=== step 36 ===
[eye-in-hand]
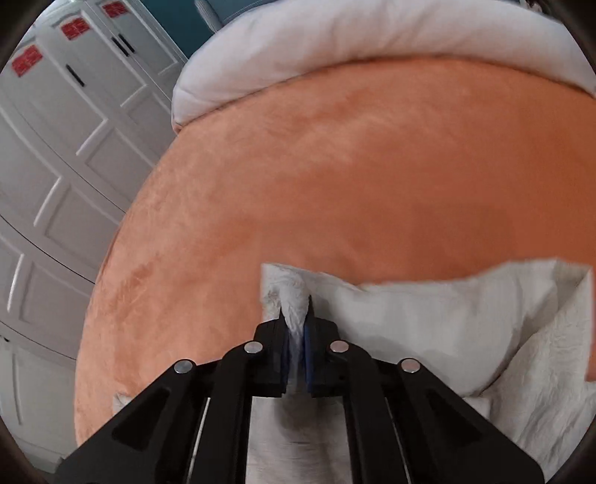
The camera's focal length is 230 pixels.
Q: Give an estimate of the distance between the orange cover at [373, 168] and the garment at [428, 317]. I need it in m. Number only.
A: 0.131
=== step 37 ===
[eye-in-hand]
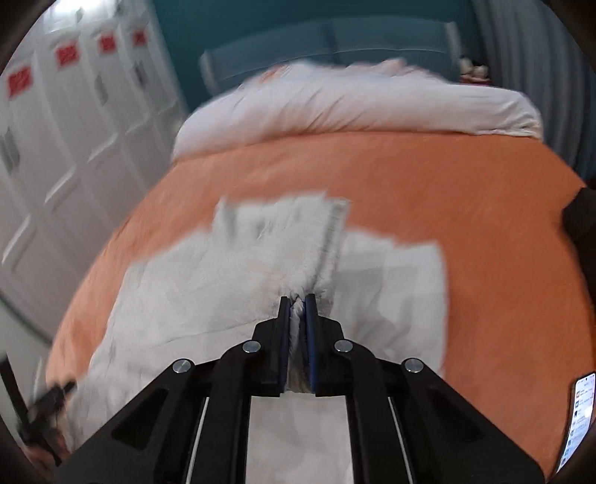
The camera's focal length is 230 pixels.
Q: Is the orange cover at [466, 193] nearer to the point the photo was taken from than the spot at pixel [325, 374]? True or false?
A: False
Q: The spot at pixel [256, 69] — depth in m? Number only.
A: 1.243
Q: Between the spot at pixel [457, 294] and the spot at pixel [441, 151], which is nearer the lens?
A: spot at pixel [457, 294]
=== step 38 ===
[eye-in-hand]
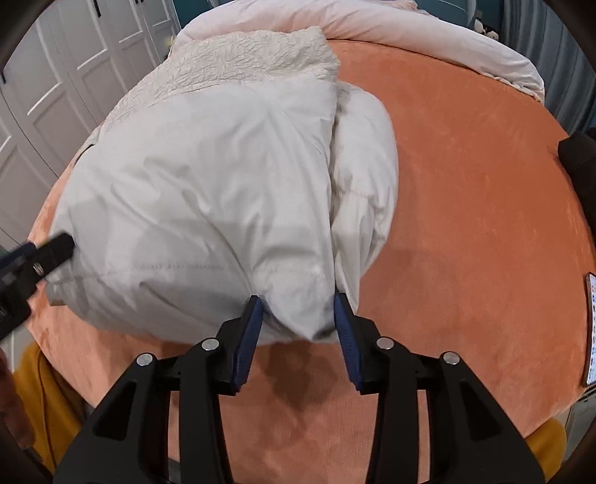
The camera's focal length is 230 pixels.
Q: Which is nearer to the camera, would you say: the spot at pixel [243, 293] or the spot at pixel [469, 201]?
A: spot at pixel [243, 293]
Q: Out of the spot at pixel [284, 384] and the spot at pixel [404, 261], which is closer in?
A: spot at pixel [284, 384]
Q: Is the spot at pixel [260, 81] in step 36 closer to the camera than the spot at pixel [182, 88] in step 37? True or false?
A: True
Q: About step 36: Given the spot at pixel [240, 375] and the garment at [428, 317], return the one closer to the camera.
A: spot at pixel [240, 375]
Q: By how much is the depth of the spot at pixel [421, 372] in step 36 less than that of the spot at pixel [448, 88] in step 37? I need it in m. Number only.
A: 0.453
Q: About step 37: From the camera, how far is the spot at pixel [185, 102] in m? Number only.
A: 1.619
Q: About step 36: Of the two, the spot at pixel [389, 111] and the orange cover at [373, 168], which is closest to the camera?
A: orange cover at [373, 168]
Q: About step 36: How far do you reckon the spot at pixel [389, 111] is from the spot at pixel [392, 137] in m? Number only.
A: 0.056
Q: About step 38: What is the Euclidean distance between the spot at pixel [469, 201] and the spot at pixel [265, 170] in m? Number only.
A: 0.214
